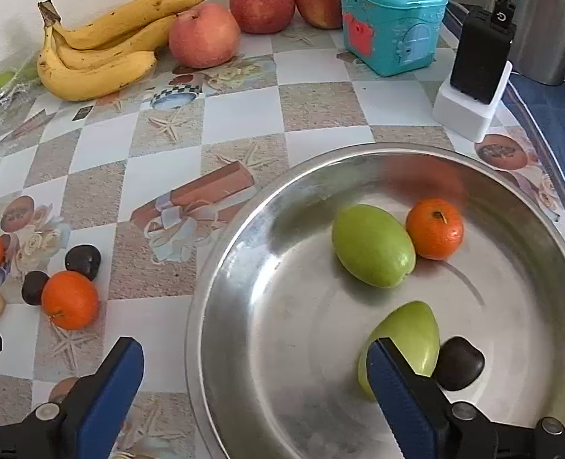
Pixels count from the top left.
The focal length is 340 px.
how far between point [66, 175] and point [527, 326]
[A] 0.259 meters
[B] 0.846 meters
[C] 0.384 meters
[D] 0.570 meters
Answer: C
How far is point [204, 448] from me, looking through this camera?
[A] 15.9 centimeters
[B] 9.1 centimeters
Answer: A
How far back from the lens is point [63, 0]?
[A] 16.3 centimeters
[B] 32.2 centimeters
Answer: B
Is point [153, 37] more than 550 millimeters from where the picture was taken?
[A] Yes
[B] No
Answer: B
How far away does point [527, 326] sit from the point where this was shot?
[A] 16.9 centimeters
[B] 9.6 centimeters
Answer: A
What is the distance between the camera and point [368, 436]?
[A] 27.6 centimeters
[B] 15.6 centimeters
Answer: B
